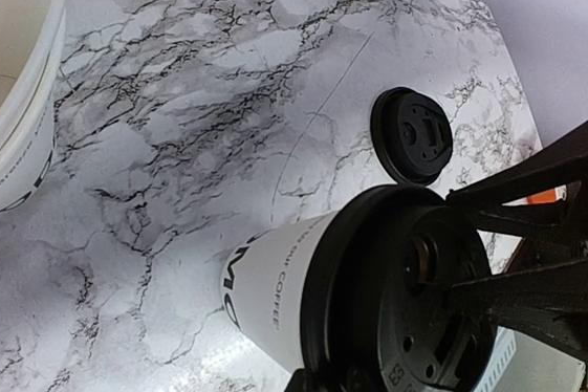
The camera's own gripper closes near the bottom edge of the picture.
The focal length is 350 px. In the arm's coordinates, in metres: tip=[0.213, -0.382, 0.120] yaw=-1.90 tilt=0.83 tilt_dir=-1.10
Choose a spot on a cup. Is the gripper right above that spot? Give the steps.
Cup: pixel (336, 290)
Where the gripper would land: (329, 381)
Offset right in the image ≈ 0.002 m
Offset up in the image ≈ 0.027 m
Image right, in the arm's axes = (cos(yaw), sin(yaw)) = (cos(-1.90), sin(-1.90)) = (-0.323, -0.946)
Image up, in the arm's axes = (-sin(yaw), cos(yaw)) = (0.946, -0.323)
Move = offset right * image right + offset up * image up = 0.002 * (-0.323, -0.946) + 0.027 * (0.946, -0.323) = (0.025, -0.011) m
Goal = tip + move = (0.213, -0.382) + (0.025, -0.011) = (0.238, -0.393) m
Distance to move = sqrt(0.025^2 + (-0.011)^2) = 0.027 m
Lined up (within 0.02 m)? 0.027 >= 0.02, so no
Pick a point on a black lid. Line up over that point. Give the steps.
Black lid: pixel (411, 133)
Where the gripper would land: (329, 381)
Offset right in the image ≈ 0.160 m
Offset up in the image ≈ 0.126 m
Image right, in the arm's axes = (cos(yaw), sin(yaw)) = (cos(-1.90), sin(-1.90)) = (-0.323, -0.946)
Image up, in the arm's axes = (-sin(yaw), cos(yaw)) = (0.946, -0.323)
Move = offset right * image right + offset up * image up = 0.160 * (-0.323, -0.946) + 0.126 * (0.946, -0.323) = (0.068, -0.192) m
Goal = tip + move = (0.213, -0.382) + (0.068, -0.192) = (0.281, -0.574) m
Distance to move = sqrt(0.068^2 + (-0.192)^2) = 0.204 m
Lined up already (within 0.02 m)? 0.204 >= 0.02, so no
